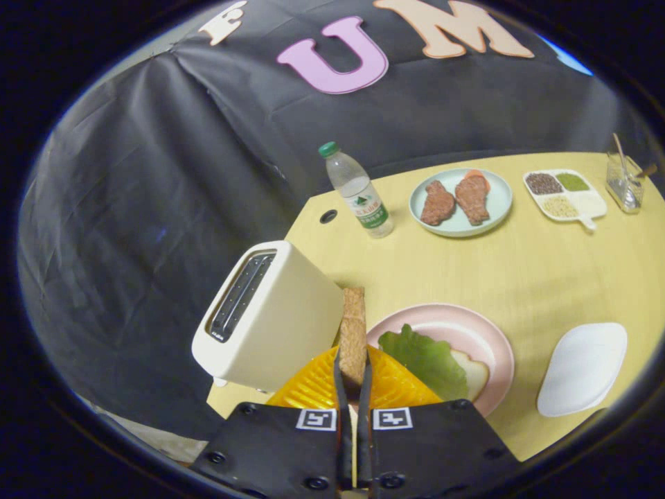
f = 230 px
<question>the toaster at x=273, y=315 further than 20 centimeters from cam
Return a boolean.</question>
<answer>True</answer>
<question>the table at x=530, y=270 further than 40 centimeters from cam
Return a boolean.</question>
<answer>False</answer>
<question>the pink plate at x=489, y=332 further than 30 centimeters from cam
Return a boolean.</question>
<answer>False</answer>
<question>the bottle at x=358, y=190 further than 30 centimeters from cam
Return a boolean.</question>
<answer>True</answer>
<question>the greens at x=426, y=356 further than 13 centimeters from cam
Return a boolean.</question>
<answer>True</answer>
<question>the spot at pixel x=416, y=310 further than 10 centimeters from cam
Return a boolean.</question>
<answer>True</answer>
